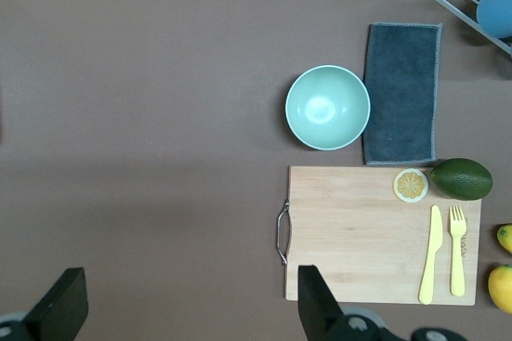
Question: Is a small leftward camera yaw a good way to centre the wooden cutting board at x=363, y=232?
Answer: no

Question: To centre the dark grey cloth at x=400, y=93 by trimming the frame, which side should I trim, right or left?
Answer: left

